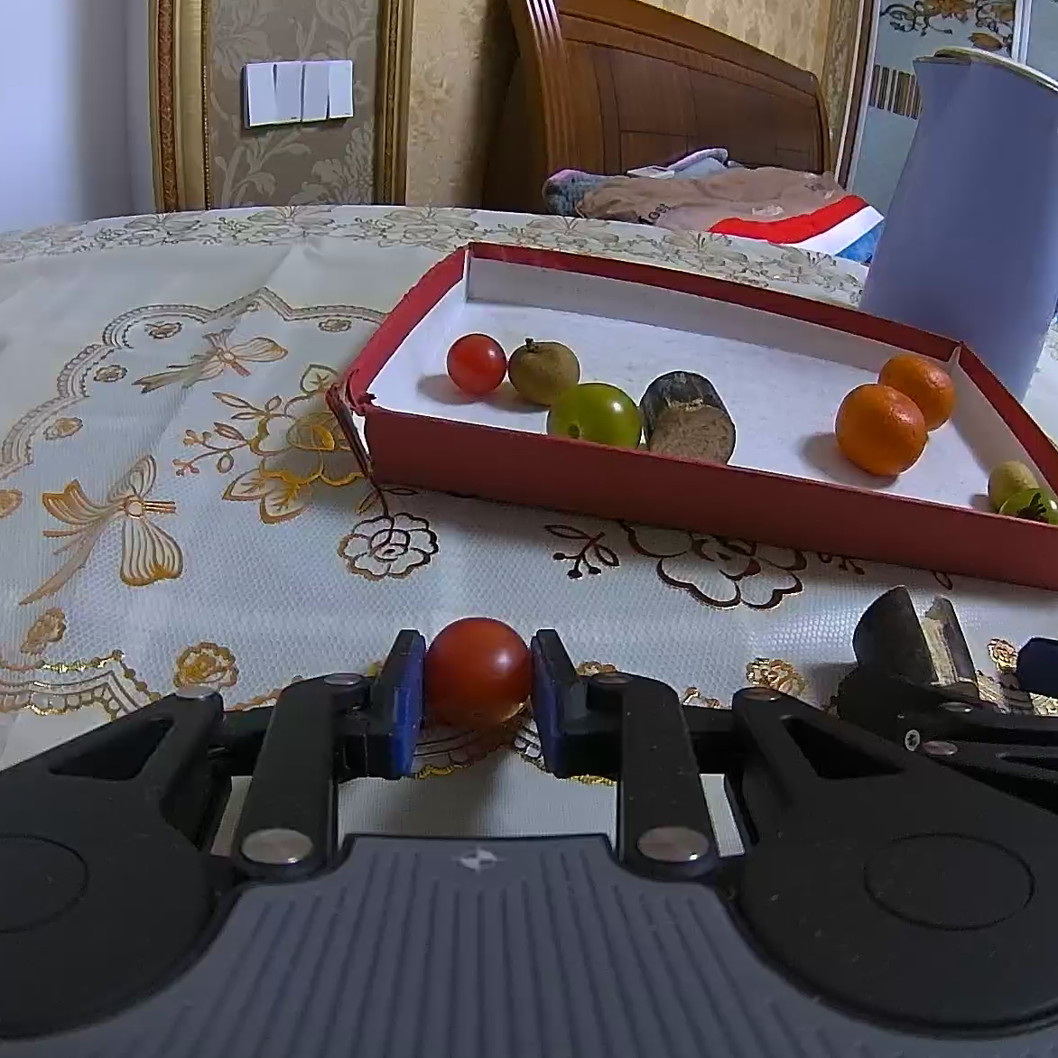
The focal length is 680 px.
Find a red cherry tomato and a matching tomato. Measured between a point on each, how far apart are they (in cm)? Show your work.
Red cherry tomato: pixel (477, 671), depth ≈ 13.7 cm
Matching tomato: pixel (477, 364), depth ≈ 28.3 cm
Gap in the image plane ≈ 9.0 cm
Depth gap = 28.3 - 13.7 = 14.6 cm
Distance = √(gap in the image plane² + depth gap²) = √(9.0² + 14.6²) = 17.2 cm
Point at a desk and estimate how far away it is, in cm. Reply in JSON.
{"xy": [32, 445], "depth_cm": 24.5}
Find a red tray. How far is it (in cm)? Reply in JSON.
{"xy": [709, 495], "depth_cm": 21.6}
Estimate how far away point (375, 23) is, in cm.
83.7
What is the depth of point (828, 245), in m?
1.26
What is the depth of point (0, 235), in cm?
53.0
